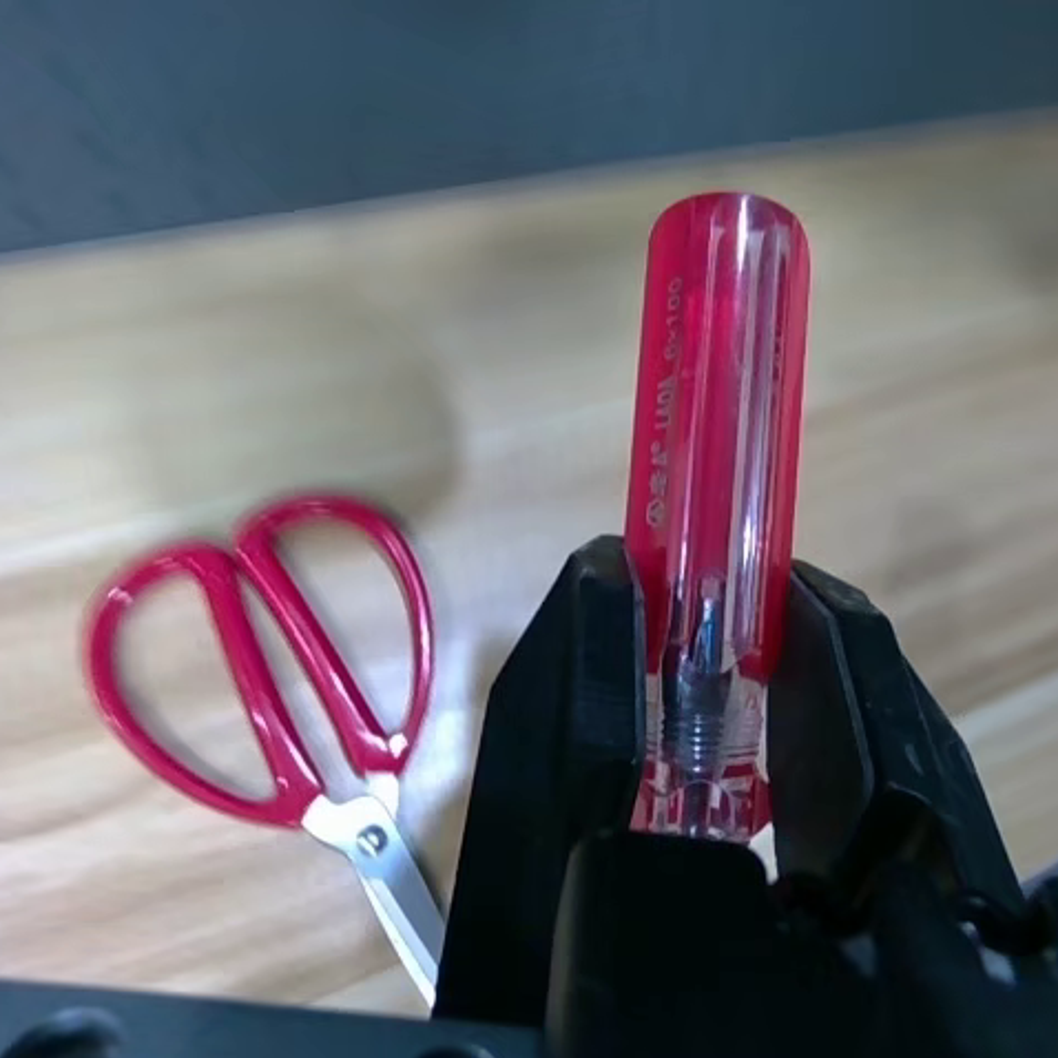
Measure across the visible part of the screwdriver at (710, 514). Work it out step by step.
True size ≈ 2.4 cm
Endpoints: (626, 508), (794, 521)
Apparent size = sqrt((794 - 626)^2 + (521 - 508)^2) = 169 px
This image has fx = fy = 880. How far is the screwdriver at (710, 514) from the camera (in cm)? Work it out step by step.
Depth = focal length * true size / apparent size = 880 * 2.4 / 169 = 12.5 cm
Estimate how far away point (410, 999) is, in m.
0.231
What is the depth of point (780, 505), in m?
0.122
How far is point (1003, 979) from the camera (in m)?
0.060
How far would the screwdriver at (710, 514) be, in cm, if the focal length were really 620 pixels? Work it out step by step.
Depth = focal length * true size / apparent size = 620 * 2.4 / 169 = 8.8 cm
